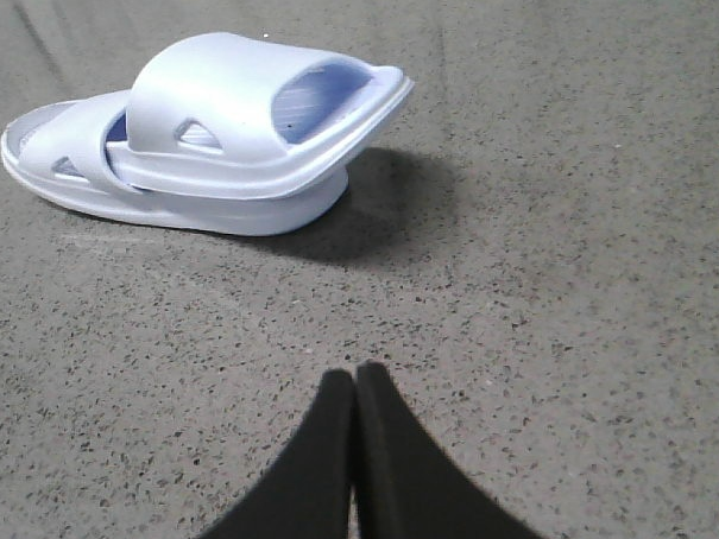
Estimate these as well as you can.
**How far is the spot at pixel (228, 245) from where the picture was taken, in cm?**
32.4

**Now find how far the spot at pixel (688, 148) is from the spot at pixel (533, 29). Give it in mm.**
187

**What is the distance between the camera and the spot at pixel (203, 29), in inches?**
23.3

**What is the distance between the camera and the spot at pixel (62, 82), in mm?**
557

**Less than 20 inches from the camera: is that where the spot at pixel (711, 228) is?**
Yes

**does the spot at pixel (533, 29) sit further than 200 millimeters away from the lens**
Yes

